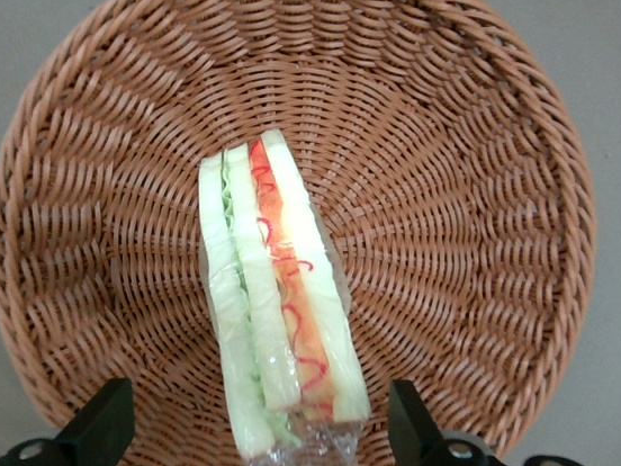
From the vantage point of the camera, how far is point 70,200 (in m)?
0.224

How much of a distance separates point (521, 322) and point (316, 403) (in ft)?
0.457

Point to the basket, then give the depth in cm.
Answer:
[474, 141], 24.5 cm

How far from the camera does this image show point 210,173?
212mm

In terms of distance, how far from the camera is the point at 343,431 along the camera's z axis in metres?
0.149

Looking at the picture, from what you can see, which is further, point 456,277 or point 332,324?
point 456,277

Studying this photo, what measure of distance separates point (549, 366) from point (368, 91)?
0.172 m

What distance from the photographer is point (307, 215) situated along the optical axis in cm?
19.1

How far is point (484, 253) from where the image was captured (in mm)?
256

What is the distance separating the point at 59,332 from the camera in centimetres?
21.7

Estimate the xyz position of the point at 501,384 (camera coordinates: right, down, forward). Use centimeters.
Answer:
(10.1, 8.0, 23.0)

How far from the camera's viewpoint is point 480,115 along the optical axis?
0.234 m

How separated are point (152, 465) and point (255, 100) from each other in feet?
0.664

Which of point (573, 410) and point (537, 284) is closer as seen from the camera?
point (537, 284)

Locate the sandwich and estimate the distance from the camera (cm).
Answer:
[272,322], 16.1 cm

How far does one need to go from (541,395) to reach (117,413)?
0.198 metres

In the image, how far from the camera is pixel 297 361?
0.503ft

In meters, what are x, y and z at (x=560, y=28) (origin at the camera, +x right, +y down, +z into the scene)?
(0.152, -0.124, 0.273)

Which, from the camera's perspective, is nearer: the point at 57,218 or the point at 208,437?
the point at 57,218
